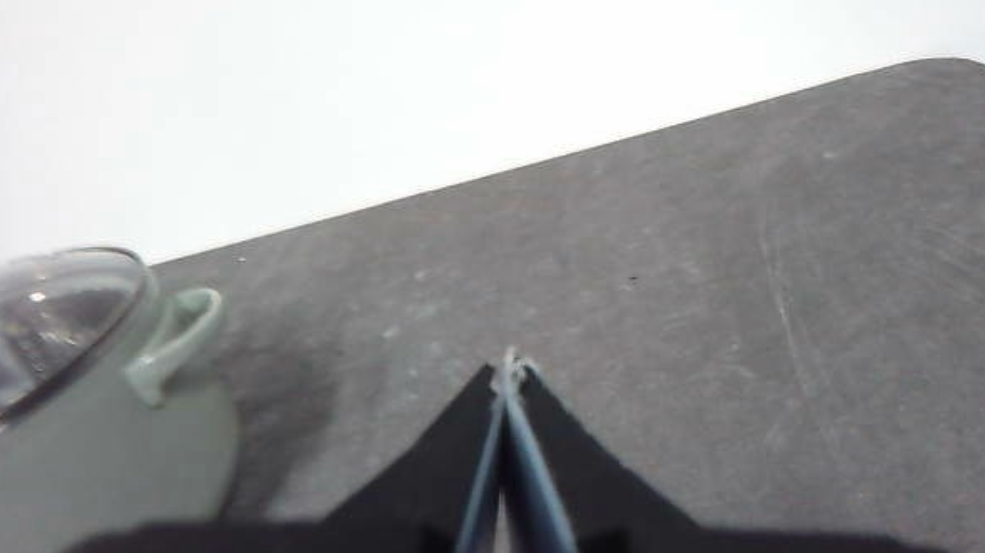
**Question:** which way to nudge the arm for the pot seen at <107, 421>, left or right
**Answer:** left

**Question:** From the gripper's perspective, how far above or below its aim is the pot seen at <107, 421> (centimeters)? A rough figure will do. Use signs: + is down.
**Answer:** 13

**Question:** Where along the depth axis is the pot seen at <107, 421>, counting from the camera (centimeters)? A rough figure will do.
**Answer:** 35

